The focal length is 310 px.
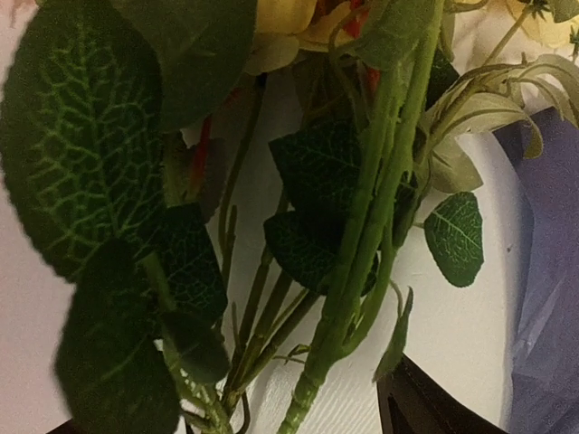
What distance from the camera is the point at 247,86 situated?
0.10 meters

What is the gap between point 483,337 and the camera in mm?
126

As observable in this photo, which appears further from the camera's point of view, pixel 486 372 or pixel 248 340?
pixel 486 372

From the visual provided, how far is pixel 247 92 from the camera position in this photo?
3.97 inches

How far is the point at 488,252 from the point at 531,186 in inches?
1.82

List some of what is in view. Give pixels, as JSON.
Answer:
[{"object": "stems", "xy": [362, 226]}]

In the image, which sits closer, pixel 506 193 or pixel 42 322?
pixel 42 322

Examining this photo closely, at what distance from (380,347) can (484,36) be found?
6.25 inches

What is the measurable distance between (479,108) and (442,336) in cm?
10.0

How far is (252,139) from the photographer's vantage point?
0.10 metres

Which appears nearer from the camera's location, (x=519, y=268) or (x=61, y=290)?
(x=61, y=290)

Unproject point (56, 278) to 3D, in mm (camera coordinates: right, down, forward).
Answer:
(-87, 26, 95)

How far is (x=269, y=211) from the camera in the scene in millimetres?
105

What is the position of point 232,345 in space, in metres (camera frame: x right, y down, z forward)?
(-0.018, 0.050, 0.105)

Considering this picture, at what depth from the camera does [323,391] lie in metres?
0.11

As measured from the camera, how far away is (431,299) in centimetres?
11.9

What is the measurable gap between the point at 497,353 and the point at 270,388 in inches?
4.95

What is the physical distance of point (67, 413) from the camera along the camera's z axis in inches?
3.83
